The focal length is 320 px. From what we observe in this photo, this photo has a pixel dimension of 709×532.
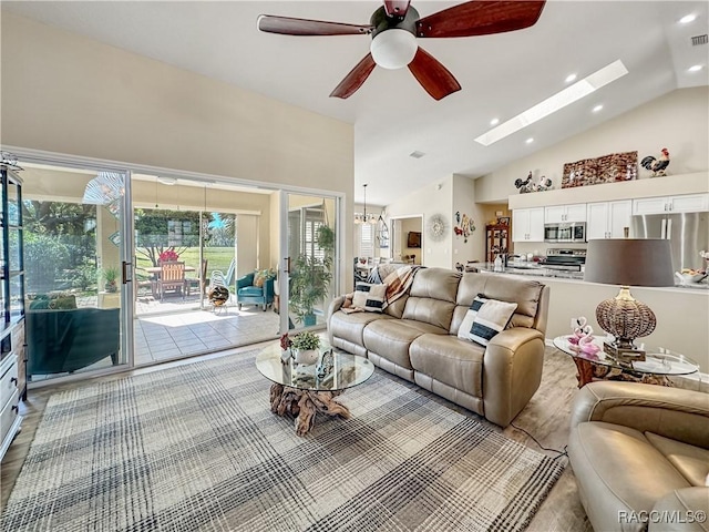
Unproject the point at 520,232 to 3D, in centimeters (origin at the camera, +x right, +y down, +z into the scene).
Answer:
(379, -77, 727)

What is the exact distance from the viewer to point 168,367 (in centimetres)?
349

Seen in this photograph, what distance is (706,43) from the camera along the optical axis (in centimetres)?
393

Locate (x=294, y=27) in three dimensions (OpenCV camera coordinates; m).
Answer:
(-0.39, -1.53, 2.03)

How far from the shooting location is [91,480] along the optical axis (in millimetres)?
1812

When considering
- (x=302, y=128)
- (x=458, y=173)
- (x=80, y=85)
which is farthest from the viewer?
(x=458, y=173)

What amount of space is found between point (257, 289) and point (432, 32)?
5396 mm

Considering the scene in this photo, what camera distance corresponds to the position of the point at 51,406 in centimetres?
261

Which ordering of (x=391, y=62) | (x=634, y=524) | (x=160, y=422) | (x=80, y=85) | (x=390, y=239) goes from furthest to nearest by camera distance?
1. (x=390, y=239)
2. (x=80, y=85)
3. (x=160, y=422)
4. (x=391, y=62)
5. (x=634, y=524)

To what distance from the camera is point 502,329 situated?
2625 mm

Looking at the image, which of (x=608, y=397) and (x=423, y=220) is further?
(x=423, y=220)

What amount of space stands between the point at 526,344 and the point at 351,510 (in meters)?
1.69

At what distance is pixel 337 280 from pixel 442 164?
12.9ft

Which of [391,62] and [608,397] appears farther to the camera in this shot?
[391,62]

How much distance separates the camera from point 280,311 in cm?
456

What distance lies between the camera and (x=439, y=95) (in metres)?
2.69

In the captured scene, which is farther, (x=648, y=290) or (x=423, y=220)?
(x=423, y=220)

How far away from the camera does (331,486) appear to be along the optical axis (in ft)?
5.88

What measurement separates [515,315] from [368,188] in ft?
20.4

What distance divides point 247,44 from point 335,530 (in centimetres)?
393

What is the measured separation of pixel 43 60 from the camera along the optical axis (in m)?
2.80

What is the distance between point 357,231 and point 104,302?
24.4 feet

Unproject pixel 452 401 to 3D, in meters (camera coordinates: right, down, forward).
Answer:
(0.82, 1.14, 2.66)
